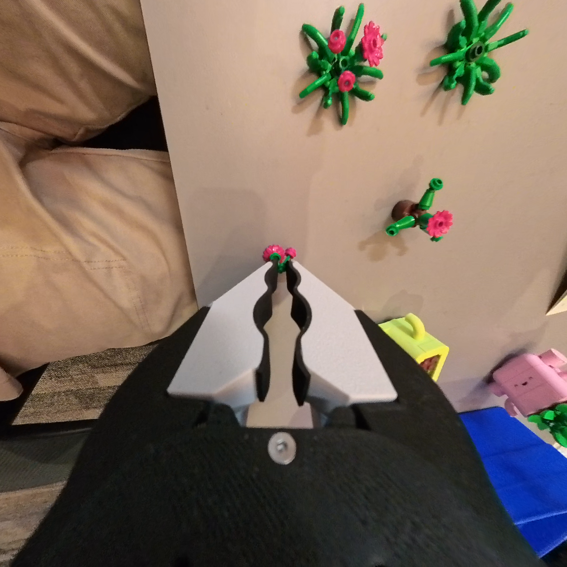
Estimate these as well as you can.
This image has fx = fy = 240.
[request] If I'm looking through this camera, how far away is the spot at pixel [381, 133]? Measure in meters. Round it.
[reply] 0.14m
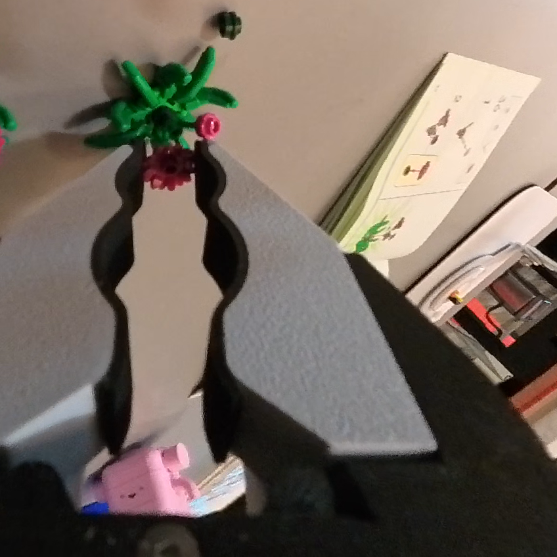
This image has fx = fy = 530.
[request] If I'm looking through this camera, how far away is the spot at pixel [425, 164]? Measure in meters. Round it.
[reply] 0.28m
